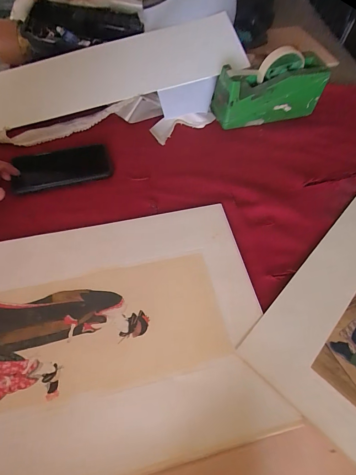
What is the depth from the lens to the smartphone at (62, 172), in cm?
49.0
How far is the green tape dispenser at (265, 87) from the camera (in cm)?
53.7
